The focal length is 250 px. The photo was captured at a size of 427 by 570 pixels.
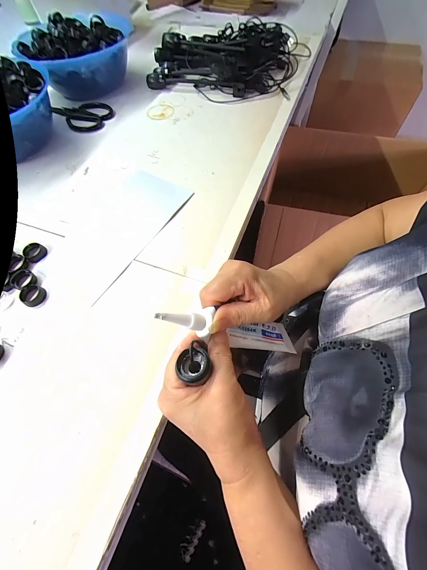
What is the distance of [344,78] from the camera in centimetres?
107.5

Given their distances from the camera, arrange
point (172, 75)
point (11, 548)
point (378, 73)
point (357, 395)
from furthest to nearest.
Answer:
point (378, 73)
point (172, 75)
point (11, 548)
point (357, 395)

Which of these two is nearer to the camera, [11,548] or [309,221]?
[11,548]

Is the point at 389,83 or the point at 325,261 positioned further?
the point at 389,83

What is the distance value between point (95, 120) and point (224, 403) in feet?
1.94

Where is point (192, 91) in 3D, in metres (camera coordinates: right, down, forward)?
(-0.047, -0.432, 0.544)

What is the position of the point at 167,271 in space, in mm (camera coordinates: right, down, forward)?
(-63, -19, 340)

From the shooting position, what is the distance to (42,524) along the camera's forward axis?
22.8 cm

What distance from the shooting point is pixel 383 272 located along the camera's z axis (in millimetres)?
222

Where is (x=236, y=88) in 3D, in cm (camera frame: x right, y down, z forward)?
(4.8, -41.6, 51.5)

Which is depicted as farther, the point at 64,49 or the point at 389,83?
the point at 389,83

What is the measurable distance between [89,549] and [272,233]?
2.455ft

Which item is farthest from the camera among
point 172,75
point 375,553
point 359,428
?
point 172,75

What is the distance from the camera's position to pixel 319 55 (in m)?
0.72

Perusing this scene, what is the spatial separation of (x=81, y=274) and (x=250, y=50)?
56.5 centimetres

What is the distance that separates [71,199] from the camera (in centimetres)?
41.5

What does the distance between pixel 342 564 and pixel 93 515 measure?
0.692ft

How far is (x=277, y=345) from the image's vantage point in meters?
0.25

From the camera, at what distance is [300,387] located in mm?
260

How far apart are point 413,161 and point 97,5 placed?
1105 mm

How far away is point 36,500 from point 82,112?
648 millimetres

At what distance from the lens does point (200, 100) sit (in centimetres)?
53.0

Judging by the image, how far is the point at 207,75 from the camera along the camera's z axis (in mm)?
535
